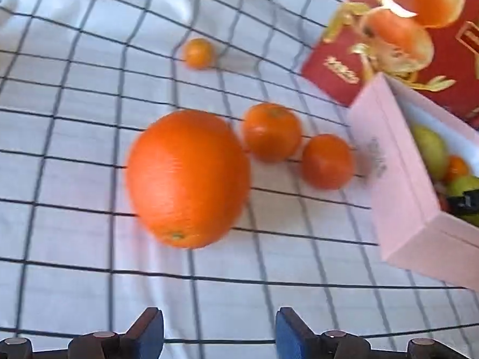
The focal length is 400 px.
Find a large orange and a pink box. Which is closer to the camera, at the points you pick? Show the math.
Large orange: pixel (188, 166), depth ≈ 19.7 cm
Pink box: pixel (421, 239), depth ≈ 27.6 cm
Comparison: 19.7 < 27.6
Answer: large orange
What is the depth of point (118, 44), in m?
0.339
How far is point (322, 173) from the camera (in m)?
0.309
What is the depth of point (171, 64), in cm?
35.9
